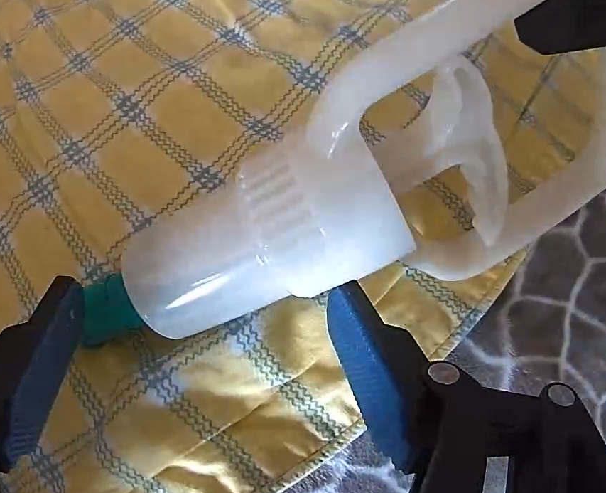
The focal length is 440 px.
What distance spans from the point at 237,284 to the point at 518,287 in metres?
0.11

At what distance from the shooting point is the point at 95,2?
0.19 meters

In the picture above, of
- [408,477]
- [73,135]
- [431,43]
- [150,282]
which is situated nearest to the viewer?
[431,43]

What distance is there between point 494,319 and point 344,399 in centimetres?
5.9

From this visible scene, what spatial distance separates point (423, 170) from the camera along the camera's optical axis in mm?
116

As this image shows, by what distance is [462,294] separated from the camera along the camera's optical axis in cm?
14.8

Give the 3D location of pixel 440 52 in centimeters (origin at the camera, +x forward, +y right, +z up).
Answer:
(8.2, 3.0, 3.8)

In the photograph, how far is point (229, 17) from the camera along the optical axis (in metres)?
0.18

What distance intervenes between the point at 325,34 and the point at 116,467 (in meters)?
0.19

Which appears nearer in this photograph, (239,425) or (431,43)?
(431,43)

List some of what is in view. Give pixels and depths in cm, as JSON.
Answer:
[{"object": "yellow checked cloth", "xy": [136, 57], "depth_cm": 17.4}, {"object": "green cap", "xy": [108, 313], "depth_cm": 12.3}, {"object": "white translucent plastic bottle", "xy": [264, 242], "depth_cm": 10.0}]

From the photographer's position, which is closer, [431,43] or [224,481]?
[431,43]

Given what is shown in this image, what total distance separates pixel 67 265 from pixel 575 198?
0.574 ft

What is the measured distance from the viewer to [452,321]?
0.14 meters

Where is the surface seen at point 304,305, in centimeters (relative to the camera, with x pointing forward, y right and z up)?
(14.4, 0.1, -1.9)

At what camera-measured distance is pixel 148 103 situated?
166 millimetres

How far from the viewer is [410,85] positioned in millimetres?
173

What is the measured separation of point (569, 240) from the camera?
0.16m
